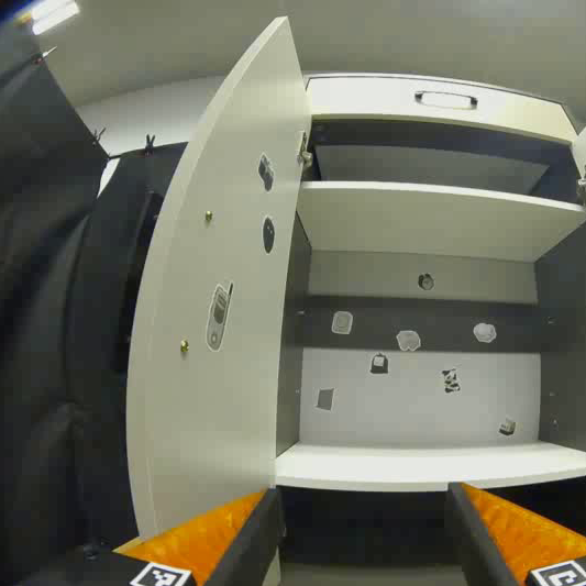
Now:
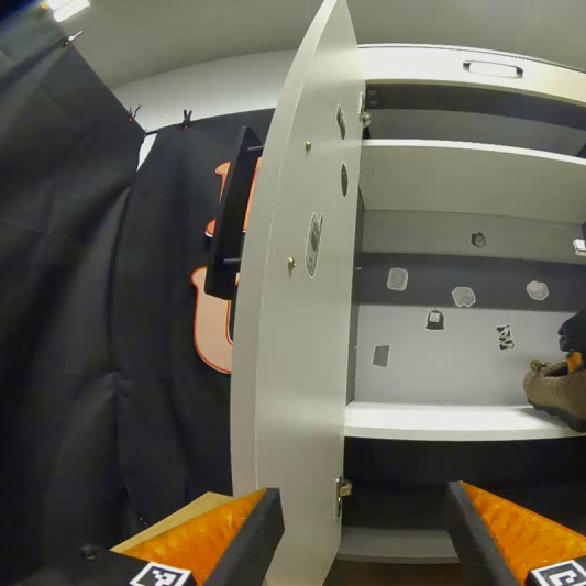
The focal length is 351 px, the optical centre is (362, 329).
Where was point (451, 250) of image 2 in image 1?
[397, 292]
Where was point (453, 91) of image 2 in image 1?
[402, 126]
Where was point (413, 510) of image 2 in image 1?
[355, 550]
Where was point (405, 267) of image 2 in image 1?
[349, 311]
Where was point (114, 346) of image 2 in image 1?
[70, 376]
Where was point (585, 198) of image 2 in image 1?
[535, 236]
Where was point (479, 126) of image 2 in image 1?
[431, 163]
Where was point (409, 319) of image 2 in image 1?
[354, 363]
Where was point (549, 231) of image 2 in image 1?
[498, 270]
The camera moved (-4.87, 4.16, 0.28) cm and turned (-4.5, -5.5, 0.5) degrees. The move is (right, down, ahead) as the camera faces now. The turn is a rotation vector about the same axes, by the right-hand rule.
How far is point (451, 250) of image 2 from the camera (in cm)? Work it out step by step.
In image 1: (397, 292)
Lens distortion: too large to triangulate
Depth by eye ≈ 72.2 cm
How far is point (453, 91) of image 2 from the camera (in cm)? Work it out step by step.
In image 1: (402, 126)
Lens distortion: too large to triangulate
Depth by eye ≈ 50.4 cm
